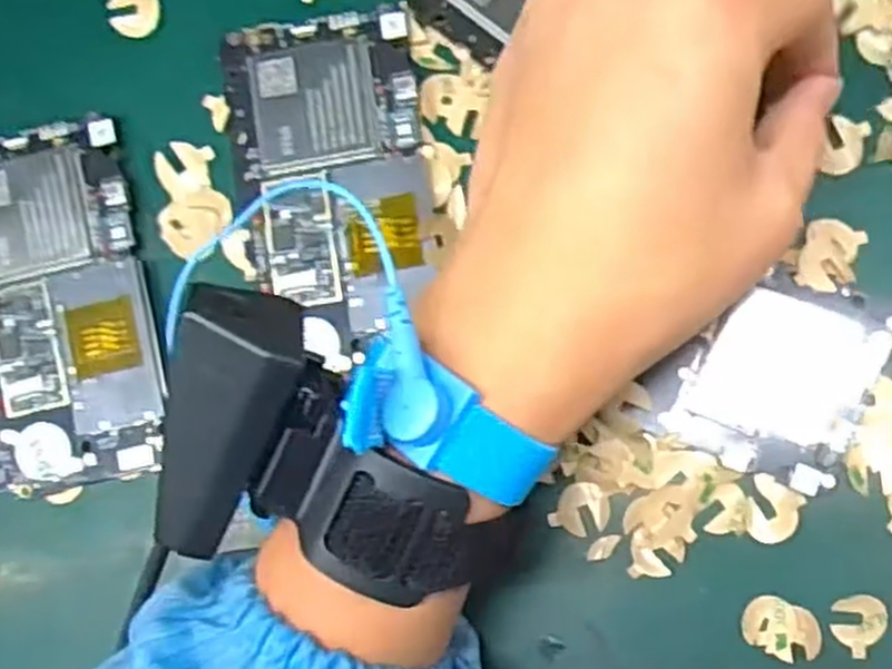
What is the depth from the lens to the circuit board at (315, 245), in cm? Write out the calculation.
Edge pixels: (303, 18), (349, 365)
Actual span parallel to the image plane ~ 12.0 cm
Span in the image = sqrt((349 - 303)**2 + (365 - 18)**2) = 350 px
Focal length ~ 890 px
Distance from the camera = focal length * actual span / span in the image = 890 * 12.0 / 350 = 30.5 cm
